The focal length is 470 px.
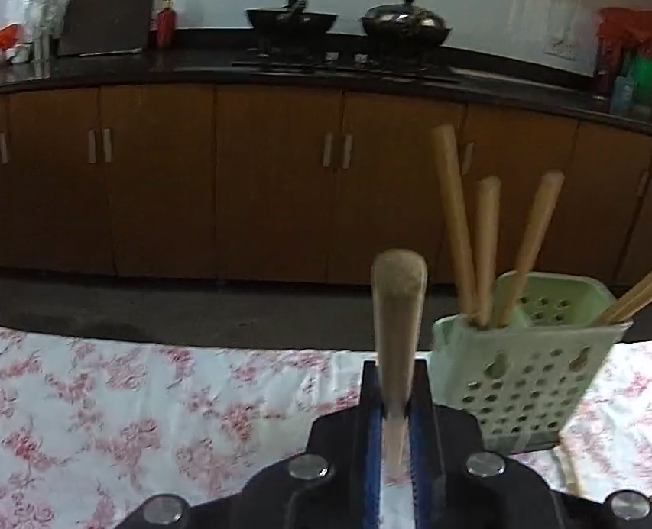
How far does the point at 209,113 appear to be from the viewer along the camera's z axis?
1.314 meters

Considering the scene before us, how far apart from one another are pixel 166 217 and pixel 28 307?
64.0 cm

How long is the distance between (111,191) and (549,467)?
57.35 inches

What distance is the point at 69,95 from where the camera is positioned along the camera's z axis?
49.12 inches

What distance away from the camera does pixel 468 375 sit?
0.294 m

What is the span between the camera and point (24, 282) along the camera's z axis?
1.577 meters

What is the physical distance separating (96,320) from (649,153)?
6.701 ft

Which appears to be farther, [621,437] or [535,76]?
[535,76]

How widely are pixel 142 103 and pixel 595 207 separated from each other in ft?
5.193

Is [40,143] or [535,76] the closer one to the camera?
[40,143]

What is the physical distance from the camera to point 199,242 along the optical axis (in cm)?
152.4

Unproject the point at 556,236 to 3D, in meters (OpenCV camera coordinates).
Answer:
(0.837, -0.104, 1.567)

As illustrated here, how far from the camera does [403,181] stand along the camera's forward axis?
1447 millimetres

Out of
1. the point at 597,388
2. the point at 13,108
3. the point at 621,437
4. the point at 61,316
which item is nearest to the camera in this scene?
the point at 621,437

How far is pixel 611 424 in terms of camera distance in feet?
1.230

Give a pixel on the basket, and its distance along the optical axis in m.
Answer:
(523,374), 0.298 m

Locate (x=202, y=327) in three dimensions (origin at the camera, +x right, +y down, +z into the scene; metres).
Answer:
(-0.402, 0.202, 1.471)

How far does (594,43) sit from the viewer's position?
1715 mm
